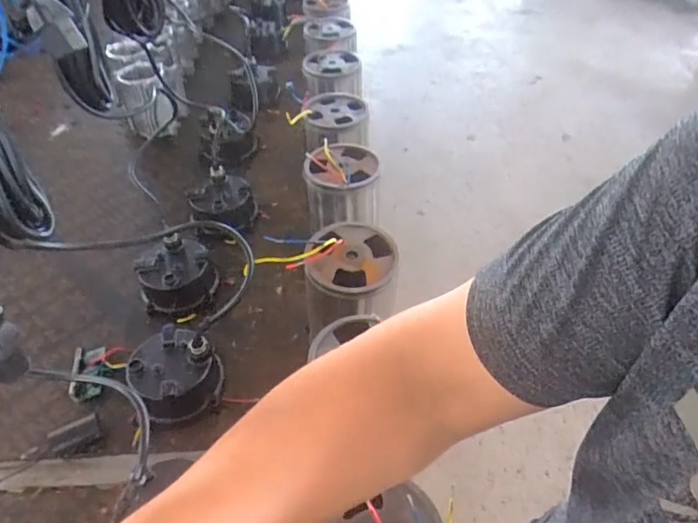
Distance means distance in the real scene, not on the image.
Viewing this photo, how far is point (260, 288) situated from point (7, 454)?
1.325 ft

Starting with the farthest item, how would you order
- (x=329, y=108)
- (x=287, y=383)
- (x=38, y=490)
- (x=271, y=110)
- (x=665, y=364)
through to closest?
(x=271, y=110), (x=329, y=108), (x=38, y=490), (x=287, y=383), (x=665, y=364)

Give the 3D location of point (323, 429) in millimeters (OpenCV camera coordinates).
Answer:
(-15, 103, 301)

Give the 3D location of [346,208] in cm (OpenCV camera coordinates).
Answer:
(-0.3, -7.8, 73.3)

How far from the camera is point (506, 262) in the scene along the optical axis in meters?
0.30

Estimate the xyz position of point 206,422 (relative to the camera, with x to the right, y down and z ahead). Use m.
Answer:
(-0.190, 0.214, 0.655)

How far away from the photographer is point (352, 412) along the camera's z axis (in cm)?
30.1

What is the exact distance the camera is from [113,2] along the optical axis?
2.411 feet

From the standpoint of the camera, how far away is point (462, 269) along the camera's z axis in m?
2.02

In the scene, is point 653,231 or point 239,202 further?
point 239,202

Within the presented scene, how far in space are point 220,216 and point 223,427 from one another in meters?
0.39

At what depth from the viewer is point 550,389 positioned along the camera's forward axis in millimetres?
277

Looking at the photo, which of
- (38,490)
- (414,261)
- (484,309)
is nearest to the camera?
(484,309)

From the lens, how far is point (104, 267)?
2.796 feet

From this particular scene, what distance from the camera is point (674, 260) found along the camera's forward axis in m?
0.23

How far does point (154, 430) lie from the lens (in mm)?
643

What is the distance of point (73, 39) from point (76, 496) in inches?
20.76

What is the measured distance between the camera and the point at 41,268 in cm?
84.7

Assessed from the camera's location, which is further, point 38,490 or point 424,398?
point 38,490

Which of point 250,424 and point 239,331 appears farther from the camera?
point 239,331

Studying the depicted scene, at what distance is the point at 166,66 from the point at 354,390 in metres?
1.05

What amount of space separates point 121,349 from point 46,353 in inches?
5.25

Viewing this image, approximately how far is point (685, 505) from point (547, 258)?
130 mm
